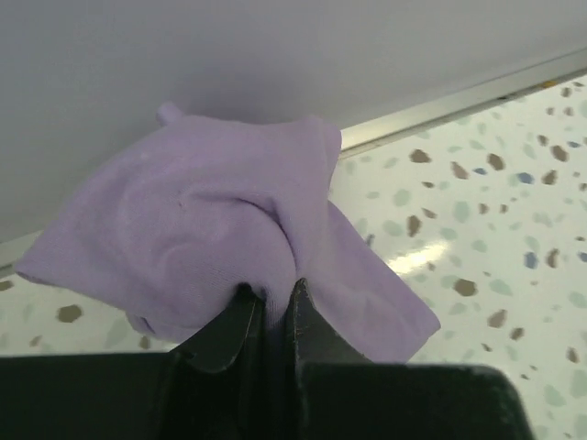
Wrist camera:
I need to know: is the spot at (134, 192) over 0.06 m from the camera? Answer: Yes
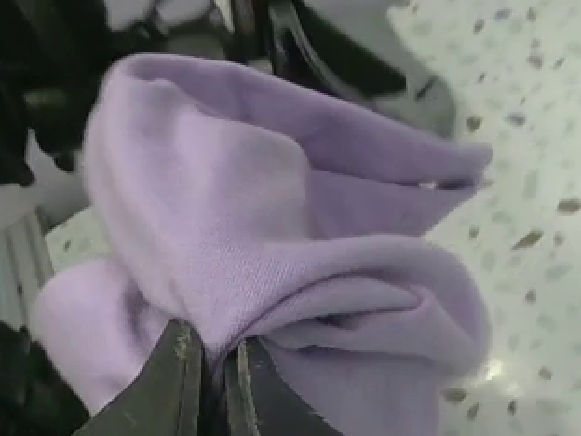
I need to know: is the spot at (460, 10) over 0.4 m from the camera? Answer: Yes
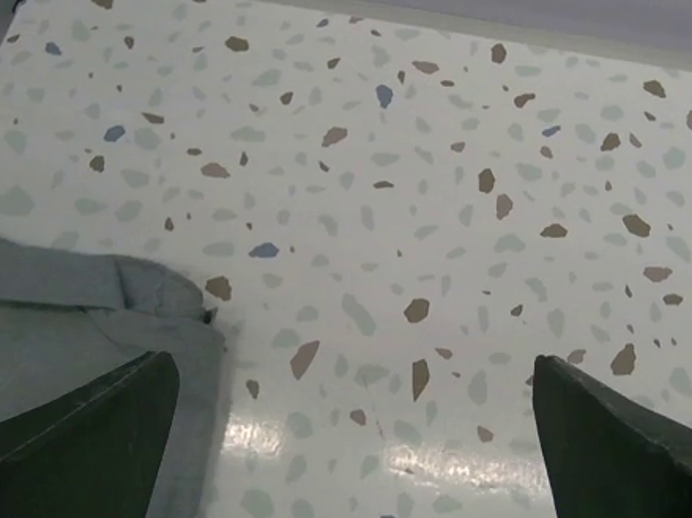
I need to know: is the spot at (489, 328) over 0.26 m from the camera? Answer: Yes
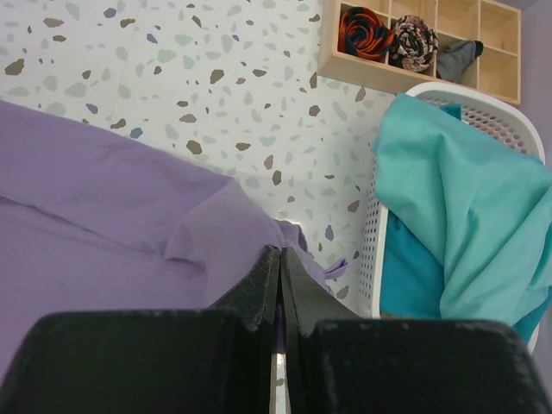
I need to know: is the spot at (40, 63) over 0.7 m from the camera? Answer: No
